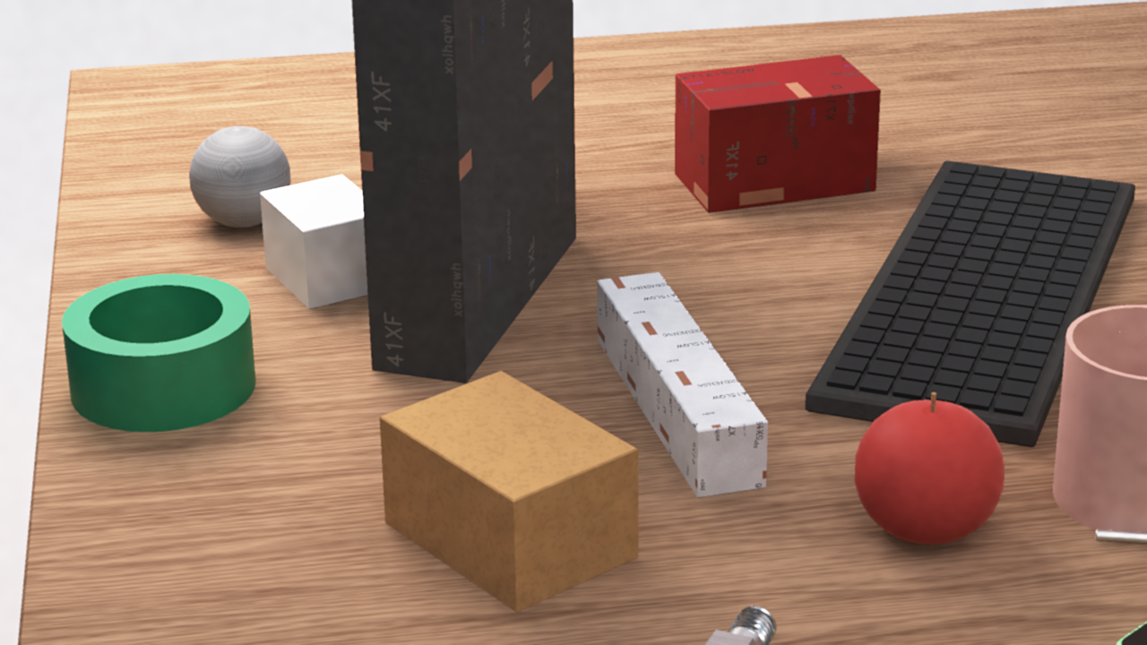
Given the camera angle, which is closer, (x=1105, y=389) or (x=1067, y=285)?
(x=1105, y=389)

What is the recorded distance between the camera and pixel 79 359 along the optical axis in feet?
4.448

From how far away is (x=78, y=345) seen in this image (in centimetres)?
135.1

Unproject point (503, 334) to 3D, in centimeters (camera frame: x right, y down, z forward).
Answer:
(-4.2, 0.7, 145.9)

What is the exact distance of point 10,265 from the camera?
3118 mm

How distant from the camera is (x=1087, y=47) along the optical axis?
1898 mm

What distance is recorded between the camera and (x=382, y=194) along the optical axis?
136.7 centimetres

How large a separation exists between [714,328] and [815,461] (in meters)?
0.170

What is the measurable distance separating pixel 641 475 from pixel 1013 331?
0.259 meters

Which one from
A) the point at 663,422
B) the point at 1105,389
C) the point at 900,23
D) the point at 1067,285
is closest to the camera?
the point at 1105,389

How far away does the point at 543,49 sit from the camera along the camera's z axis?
1.466 metres

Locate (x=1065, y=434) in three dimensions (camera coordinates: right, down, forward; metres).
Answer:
(0.255, 0.058, 1.254)

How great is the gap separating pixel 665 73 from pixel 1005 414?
59.9 centimetres

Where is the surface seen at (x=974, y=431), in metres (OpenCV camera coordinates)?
(0.201, 0.055, 1.215)

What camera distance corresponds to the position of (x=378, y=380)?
1.411 m

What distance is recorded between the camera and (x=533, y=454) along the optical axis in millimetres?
1200

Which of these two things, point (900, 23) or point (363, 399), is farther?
point (900, 23)

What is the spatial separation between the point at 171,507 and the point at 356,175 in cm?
45.4

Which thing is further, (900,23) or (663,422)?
(900,23)

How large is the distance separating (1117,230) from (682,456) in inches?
16.18

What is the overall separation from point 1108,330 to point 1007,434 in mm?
88

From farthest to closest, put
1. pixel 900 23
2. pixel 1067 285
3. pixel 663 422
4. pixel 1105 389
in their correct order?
pixel 900 23
pixel 1067 285
pixel 663 422
pixel 1105 389

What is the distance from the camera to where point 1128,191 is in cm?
160.9
